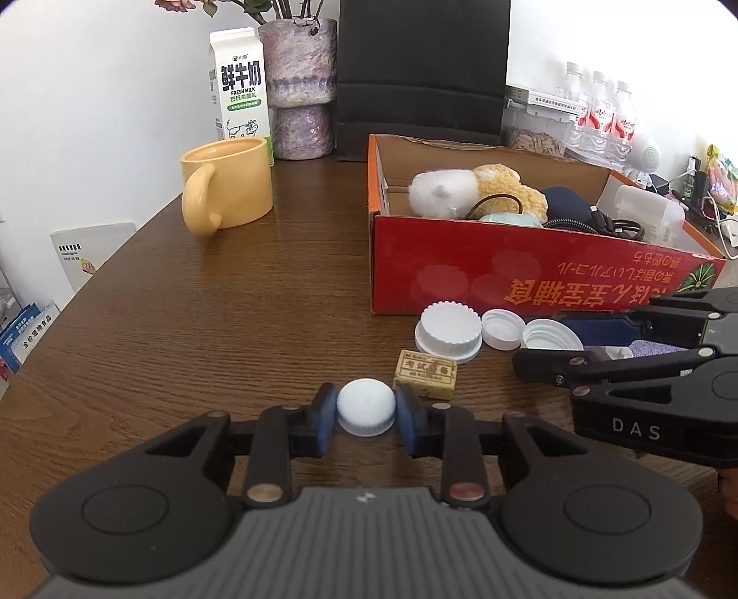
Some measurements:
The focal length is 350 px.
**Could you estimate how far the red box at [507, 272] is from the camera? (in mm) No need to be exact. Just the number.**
197

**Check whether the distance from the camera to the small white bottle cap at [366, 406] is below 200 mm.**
yep

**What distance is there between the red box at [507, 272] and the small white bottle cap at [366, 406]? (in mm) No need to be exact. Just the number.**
120

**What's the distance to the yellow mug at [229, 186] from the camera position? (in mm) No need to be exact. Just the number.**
298

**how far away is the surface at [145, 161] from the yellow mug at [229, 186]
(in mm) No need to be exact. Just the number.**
541

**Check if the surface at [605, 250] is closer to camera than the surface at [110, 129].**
yep

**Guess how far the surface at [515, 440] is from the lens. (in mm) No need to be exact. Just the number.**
78

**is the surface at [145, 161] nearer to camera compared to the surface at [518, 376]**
nope

